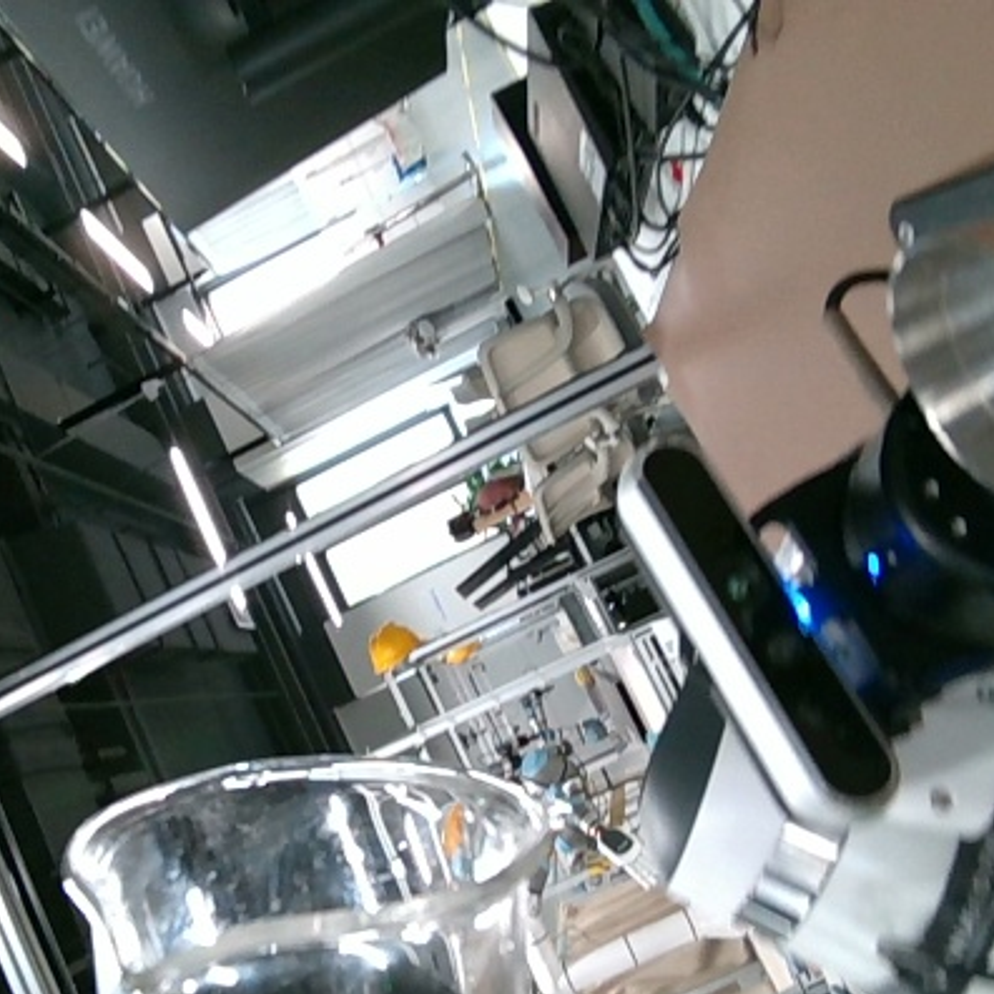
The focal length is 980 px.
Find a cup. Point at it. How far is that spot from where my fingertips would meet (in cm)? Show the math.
Where the fingertips would meet: pixel (358, 960), depth ≈ 16.4 cm
Cup: pixel (307, 922), depth ≈ 9.6 cm
Forward = object depth - fingertip depth = 9.6 - 16.4 = -6.8 cm
Right of the fingertips ≈ -0.1 cm
Down from the fingertips ≈ -2.9 cm
Total distance = √(forward² + right² + down²) = √((-6.8)² + (-0.1)² + (-2.9)²) = 7.4 cm
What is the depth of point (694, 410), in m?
1.23
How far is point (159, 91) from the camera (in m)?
0.78
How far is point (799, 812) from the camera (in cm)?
20.6
